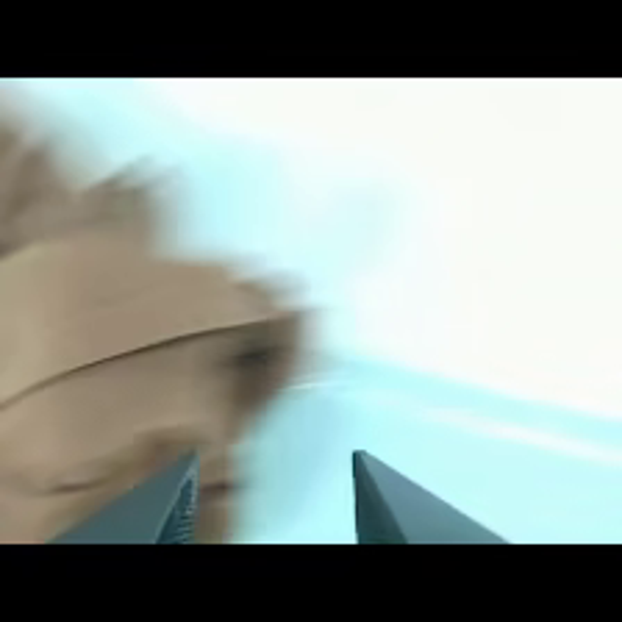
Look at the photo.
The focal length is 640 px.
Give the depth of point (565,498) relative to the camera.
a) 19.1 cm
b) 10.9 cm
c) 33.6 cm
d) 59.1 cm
c)
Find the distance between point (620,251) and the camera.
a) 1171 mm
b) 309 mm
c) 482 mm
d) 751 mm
b)
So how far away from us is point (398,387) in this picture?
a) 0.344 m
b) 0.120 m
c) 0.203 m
a)
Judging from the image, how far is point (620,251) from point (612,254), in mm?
4 mm
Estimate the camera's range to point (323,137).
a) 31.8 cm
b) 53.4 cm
a)
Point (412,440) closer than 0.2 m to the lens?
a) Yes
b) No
b)
